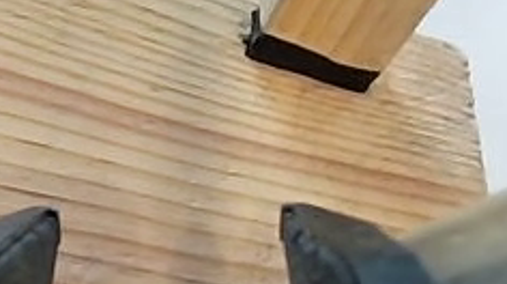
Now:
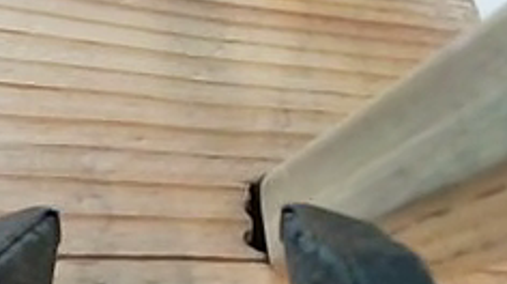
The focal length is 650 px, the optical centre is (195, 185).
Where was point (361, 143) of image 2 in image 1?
out of view
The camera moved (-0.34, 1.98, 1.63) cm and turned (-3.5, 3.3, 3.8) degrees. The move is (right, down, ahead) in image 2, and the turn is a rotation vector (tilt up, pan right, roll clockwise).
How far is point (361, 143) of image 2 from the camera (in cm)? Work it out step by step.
Match in image 1: out of view, so can't triangulate
Estimated depth ≈ 9.9 cm
